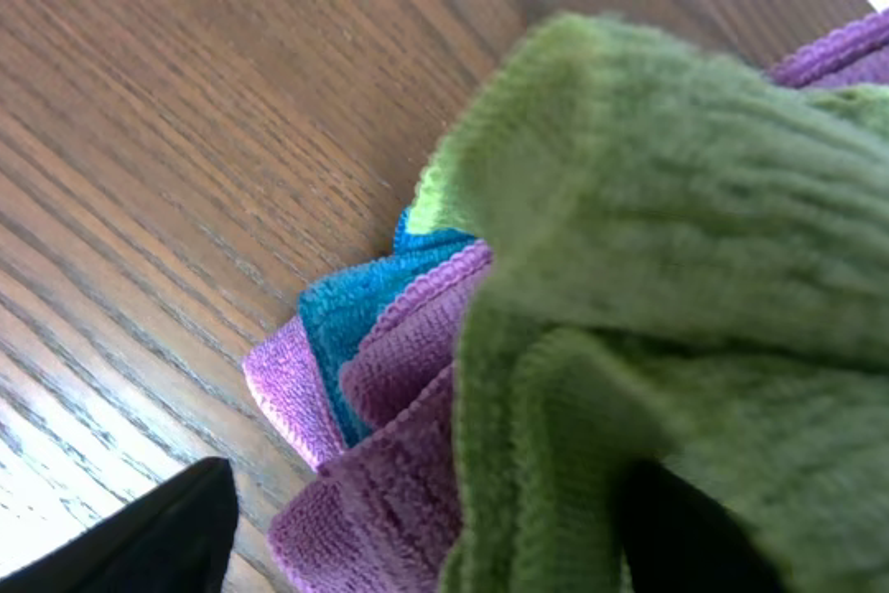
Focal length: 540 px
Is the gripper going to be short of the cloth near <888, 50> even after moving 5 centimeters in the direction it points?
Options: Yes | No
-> Yes
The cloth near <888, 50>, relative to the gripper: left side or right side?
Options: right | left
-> right
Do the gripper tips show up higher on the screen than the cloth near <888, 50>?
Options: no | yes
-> no
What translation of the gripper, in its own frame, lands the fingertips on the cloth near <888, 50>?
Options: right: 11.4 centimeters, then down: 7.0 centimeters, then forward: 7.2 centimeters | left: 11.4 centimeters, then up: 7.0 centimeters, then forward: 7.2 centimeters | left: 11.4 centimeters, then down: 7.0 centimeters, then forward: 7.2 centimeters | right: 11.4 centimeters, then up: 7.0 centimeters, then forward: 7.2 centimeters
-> right: 11.4 centimeters, then up: 7.0 centimeters, then forward: 7.2 centimeters
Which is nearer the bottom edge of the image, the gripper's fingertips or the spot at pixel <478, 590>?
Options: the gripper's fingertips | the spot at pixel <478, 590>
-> the spot at pixel <478, 590>
